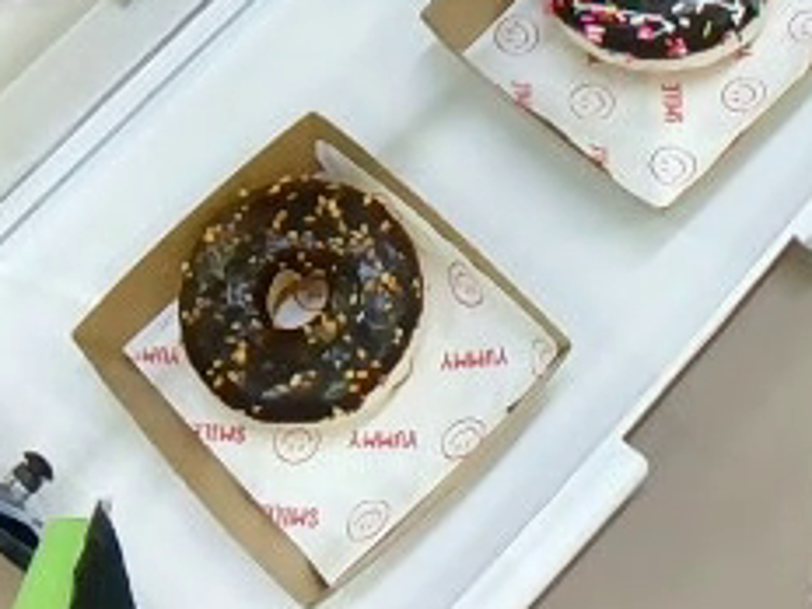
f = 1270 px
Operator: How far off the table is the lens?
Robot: roughly 18.1 inches
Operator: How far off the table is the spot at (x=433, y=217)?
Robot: roughly 1.1 inches
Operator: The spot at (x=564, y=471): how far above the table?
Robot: roughly 0.6 inches
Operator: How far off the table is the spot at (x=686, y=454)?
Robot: roughly 0.0 inches
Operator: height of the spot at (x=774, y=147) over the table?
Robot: roughly 0.6 inches
